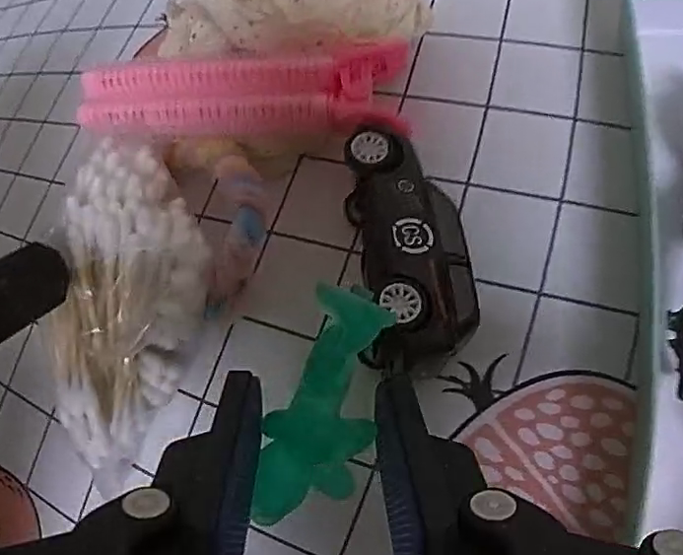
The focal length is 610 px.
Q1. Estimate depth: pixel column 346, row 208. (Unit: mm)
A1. 185

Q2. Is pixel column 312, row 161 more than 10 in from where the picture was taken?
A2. No

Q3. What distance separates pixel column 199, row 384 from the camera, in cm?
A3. 18.4

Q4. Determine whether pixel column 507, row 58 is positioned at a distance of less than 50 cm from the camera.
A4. Yes

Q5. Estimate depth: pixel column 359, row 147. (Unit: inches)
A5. 6.2

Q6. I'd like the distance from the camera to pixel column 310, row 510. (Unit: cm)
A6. 15.9

